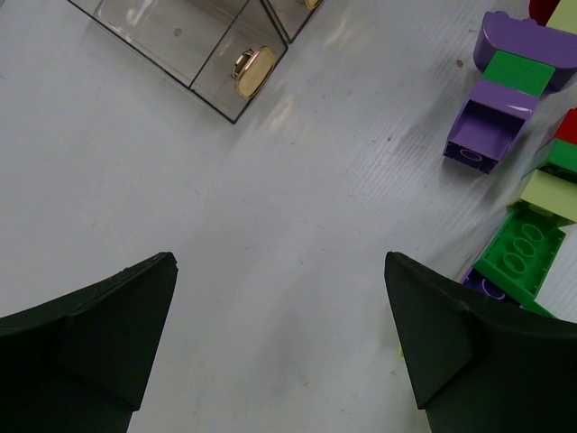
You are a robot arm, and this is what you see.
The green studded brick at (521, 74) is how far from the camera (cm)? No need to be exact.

19 centimetres

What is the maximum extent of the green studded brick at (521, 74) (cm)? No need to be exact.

3 centimetres

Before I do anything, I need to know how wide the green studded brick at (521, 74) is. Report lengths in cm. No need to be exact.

2 centimetres

